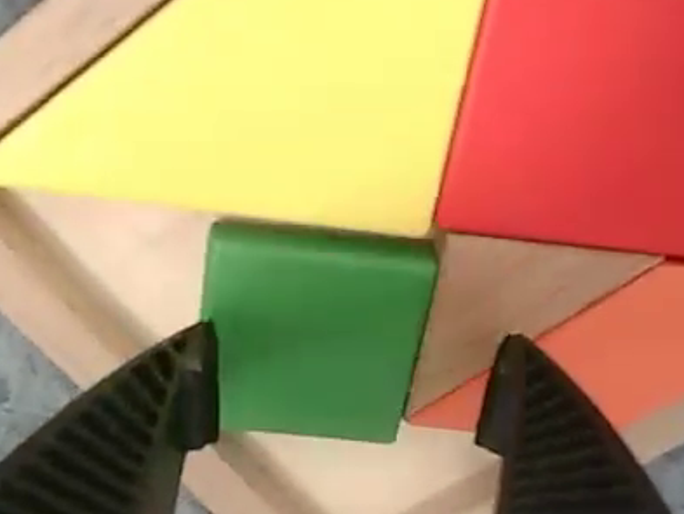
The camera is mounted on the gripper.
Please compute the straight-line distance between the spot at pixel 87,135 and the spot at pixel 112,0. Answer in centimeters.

About 2.0 centimetres

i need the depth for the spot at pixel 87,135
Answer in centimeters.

About 11.1 centimetres

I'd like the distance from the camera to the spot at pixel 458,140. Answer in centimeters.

About 11.5 centimetres

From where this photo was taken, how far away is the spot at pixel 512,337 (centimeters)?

About 12.4 centimetres

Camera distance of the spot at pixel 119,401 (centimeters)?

About 10.2 centimetres

